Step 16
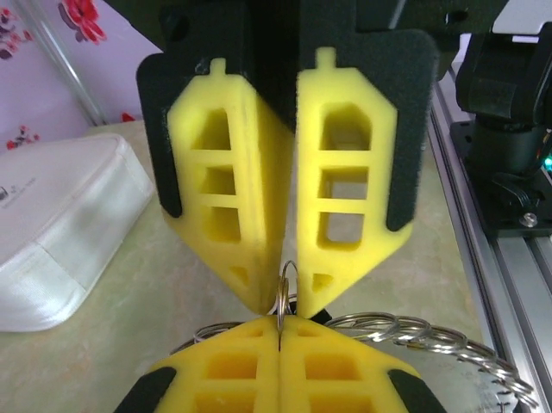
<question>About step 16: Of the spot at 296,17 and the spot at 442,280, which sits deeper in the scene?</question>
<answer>spot at 442,280</answer>
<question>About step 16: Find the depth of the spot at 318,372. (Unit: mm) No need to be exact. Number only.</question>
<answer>72</answer>
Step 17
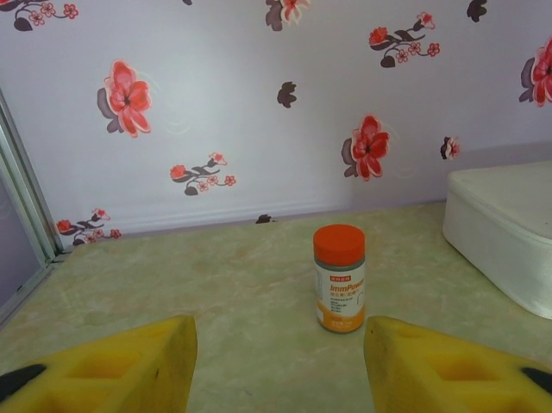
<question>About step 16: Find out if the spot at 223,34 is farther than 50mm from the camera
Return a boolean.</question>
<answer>True</answer>
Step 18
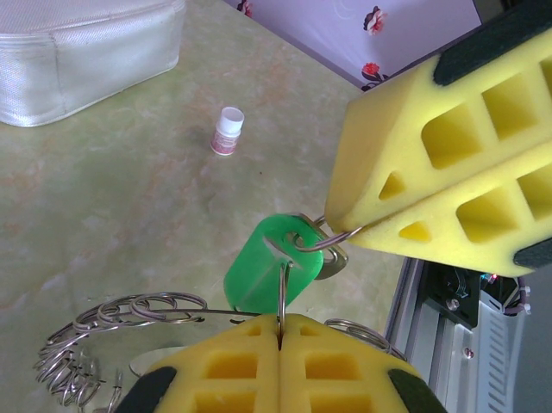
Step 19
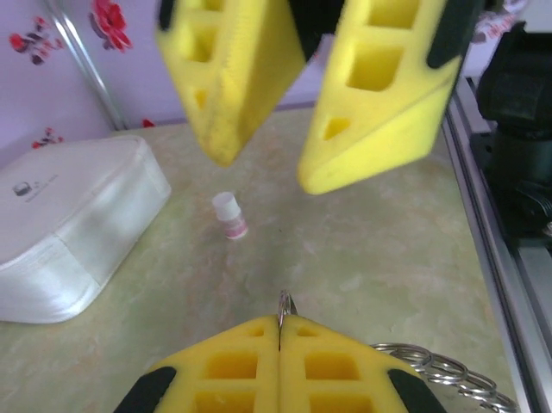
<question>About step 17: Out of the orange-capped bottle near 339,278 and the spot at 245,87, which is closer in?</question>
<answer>orange-capped bottle near 339,278</answer>
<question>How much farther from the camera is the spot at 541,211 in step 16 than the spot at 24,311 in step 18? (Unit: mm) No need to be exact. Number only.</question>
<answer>79</answer>
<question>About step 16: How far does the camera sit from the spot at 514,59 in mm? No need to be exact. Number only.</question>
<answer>269</answer>
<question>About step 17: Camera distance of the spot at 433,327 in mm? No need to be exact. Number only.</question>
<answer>359</answer>
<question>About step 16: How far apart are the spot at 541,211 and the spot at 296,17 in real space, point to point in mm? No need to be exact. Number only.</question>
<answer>337</answer>
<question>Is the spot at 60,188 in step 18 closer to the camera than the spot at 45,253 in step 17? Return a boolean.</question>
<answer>True</answer>
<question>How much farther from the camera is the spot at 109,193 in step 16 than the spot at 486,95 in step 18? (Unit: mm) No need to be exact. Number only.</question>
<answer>348</answer>
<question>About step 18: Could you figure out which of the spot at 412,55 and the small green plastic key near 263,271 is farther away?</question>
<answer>spot at 412,55</answer>
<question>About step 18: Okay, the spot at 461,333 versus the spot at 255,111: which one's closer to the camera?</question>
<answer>spot at 461,333</answer>
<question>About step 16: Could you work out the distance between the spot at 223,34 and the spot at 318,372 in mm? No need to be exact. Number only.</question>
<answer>75</answer>
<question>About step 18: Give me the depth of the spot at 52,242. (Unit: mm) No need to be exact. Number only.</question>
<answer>267</answer>
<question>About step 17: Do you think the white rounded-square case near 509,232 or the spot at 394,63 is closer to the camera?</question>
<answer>white rounded-square case near 509,232</answer>
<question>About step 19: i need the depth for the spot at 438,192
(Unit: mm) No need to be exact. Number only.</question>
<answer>385</answer>
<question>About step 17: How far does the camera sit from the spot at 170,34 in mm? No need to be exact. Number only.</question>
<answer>523</answer>
